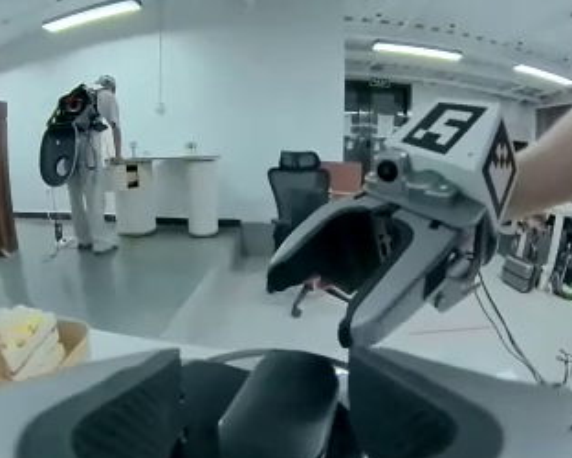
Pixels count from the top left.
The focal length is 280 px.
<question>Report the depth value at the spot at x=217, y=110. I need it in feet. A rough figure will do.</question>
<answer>9 ft</answer>
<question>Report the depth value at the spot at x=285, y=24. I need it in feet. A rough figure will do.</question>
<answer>8 ft</answer>
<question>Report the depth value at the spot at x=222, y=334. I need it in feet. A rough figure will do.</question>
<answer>5 ft</answer>
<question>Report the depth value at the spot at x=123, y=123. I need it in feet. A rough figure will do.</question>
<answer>9 ft</answer>
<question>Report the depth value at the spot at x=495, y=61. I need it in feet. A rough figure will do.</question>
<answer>11 ft</answer>
